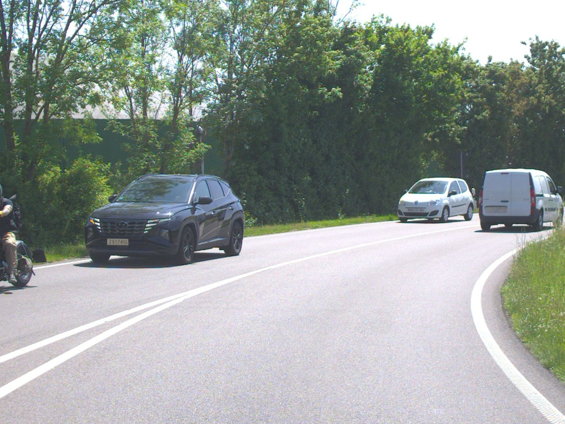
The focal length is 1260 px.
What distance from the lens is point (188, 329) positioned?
1302 centimetres

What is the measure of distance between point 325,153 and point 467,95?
10883mm

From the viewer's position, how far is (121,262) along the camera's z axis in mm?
22508

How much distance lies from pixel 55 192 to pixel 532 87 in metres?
36.0

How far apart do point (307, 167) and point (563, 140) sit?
2529 cm

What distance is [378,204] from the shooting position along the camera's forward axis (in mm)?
46527

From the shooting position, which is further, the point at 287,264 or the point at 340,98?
the point at 340,98

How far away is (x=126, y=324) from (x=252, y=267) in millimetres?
8319

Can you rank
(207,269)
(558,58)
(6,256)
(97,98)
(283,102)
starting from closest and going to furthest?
1. (6,256)
2. (207,269)
3. (97,98)
4. (283,102)
5. (558,58)

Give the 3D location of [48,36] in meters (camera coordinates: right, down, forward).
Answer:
(-5.28, -3.94, 28.44)

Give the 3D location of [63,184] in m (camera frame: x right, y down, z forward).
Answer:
(-5.01, -0.62, 28.91)

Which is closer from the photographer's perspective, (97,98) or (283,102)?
(97,98)

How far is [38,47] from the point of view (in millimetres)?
28135

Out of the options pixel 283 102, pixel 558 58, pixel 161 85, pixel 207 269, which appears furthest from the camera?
pixel 558 58

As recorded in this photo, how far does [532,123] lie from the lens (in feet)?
200

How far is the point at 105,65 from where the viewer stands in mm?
31198

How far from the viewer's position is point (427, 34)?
4834 centimetres

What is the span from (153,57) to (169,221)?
46.5 ft

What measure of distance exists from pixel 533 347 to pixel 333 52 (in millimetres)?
30368

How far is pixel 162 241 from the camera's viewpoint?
72.6 feet

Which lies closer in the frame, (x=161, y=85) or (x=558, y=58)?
(x=161, y=85)

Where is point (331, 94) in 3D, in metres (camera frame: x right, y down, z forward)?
(1.63, -3.87, 41.90)

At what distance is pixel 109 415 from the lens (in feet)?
27.2
